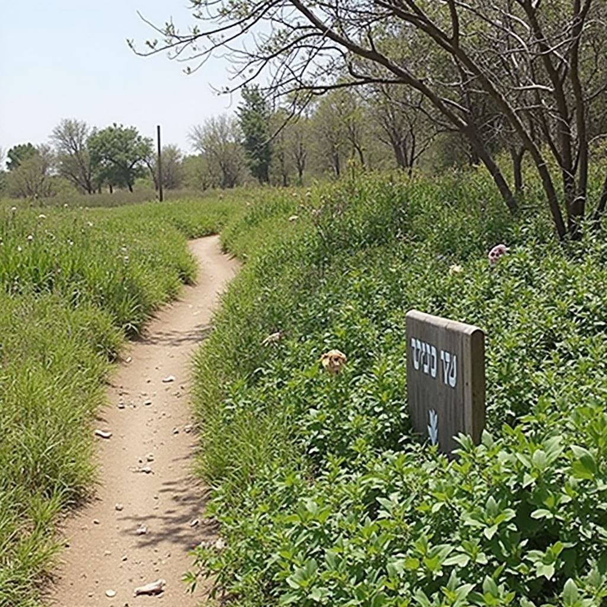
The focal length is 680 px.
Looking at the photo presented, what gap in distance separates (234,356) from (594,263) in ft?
9.36

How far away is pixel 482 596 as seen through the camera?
76.0 inches

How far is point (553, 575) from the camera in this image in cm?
202

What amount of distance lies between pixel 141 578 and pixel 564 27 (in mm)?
6316

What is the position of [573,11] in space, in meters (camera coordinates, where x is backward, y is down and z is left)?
(-6.84, -2.93, -2.71)

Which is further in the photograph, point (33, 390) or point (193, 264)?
point (193, 264)

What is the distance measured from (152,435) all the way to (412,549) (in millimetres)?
3242

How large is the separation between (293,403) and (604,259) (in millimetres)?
2622

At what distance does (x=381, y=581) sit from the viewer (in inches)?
86.7

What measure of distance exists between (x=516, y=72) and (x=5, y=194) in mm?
55182

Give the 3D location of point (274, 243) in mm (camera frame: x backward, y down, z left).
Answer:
(-9453, -826, 399)

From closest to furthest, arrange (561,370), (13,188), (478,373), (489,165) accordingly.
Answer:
1. (478,373)
2. (561,370)
3. (489,165)
4. (13,188)

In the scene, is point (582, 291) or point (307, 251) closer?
point (582, 291)

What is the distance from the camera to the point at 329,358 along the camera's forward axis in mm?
4191

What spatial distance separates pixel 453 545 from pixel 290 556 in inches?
25.9

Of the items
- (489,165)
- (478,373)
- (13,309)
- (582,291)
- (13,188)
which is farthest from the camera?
(13,188)

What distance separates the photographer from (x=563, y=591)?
6.04 ft

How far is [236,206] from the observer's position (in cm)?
1894

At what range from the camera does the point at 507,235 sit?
21.2 feet

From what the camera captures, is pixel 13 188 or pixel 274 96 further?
pixel 13 188

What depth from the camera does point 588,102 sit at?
7965 millimetres

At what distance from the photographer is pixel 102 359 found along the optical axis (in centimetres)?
609

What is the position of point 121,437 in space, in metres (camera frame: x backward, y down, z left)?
(-5.04, 0.99, 1.35)
